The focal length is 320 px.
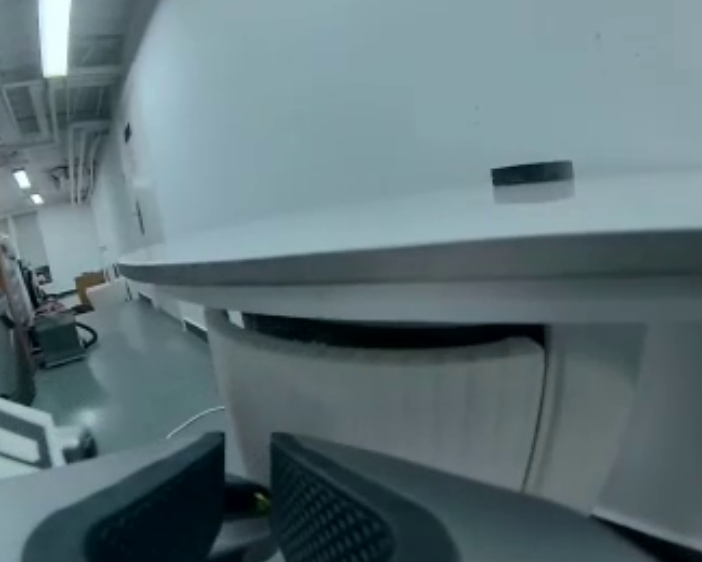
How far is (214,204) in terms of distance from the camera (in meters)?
1.491

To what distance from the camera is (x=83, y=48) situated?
1768 millimetres

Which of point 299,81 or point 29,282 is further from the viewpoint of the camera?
point 29,282

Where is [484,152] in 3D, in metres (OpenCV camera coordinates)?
(0.272, -0.246, 0.635)

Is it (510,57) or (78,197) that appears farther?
(78,197)

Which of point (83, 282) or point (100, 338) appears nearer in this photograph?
point (100, 338)

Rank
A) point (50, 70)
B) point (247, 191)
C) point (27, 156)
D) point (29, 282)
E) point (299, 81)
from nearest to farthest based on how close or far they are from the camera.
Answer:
point (299, 81) < point (247, 191) < point (50, 70) < point (29, 282) < point (27, 156)

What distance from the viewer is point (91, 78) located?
1986 millimetres

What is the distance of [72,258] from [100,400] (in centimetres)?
387.3

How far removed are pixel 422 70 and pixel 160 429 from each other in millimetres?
1570

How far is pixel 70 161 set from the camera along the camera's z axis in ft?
9.996

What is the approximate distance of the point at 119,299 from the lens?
366.8 cm

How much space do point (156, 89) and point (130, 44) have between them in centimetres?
78.0

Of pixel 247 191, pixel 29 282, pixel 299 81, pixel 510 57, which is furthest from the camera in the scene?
pixel 29 282

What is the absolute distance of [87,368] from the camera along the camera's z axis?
1.699 metres

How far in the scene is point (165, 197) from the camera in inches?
78.80

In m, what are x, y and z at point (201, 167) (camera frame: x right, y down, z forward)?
(-0.738, -0.594, 1.489)

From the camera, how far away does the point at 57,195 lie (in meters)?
3.328

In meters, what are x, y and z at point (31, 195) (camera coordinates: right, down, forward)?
(-4.434, -1.261, 3.074)

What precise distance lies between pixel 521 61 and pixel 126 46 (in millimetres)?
2947

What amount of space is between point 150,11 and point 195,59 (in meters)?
0.873

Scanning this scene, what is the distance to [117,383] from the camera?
1.537 meters

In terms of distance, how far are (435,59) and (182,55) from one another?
1424 mm
